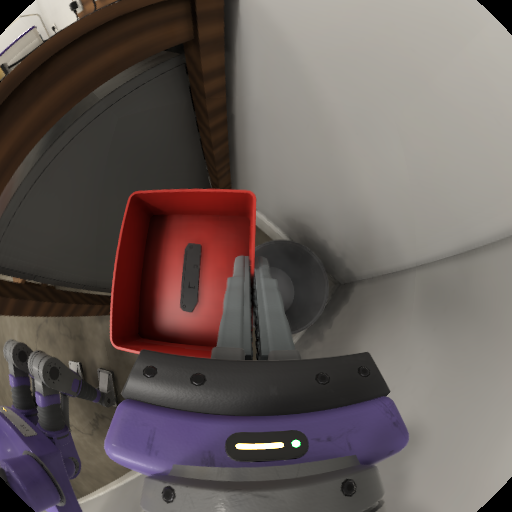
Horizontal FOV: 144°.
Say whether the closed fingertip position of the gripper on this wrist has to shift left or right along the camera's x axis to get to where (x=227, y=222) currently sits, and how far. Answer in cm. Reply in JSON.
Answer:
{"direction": "left", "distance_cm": 2.3}

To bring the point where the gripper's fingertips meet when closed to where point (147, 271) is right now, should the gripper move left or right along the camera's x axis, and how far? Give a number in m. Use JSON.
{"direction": "left", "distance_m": 0.101}

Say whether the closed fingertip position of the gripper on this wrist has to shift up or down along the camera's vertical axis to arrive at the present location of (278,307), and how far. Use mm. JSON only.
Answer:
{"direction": "down", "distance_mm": 19}

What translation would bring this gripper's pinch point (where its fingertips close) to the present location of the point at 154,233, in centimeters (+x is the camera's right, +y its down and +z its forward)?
(-9.8, -3.0, 1.9)

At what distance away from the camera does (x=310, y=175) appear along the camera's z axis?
382 millimetres

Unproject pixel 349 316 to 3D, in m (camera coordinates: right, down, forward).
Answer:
(0.229, 0.148, 0.449)

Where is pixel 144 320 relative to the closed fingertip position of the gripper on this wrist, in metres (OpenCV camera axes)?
(-0.102, 0.054, -0.001)

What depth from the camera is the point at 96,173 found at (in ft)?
0.892

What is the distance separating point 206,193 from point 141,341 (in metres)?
0.140

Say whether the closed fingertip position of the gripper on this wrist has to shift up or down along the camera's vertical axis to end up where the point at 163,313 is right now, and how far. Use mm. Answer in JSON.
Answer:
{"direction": "down", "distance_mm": 46}

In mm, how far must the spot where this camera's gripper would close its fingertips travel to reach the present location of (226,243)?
38

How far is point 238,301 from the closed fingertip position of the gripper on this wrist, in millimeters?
66

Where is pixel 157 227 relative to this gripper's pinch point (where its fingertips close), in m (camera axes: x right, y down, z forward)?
(-0.096, -0.037, 0.021)

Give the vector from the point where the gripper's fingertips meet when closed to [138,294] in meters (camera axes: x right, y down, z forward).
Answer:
(-0.108, 0.029, 0.002)

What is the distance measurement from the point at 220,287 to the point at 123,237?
9.6cm

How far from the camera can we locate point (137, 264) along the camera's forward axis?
168 mm

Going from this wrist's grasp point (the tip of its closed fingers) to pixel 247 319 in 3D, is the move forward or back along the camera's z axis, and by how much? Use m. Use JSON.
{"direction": "back", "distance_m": 0.075}

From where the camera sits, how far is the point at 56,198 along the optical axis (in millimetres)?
222

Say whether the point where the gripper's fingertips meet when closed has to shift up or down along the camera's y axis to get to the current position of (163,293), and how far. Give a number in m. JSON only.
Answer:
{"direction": "down", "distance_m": 0.027}

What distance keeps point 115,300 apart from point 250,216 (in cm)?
14.0
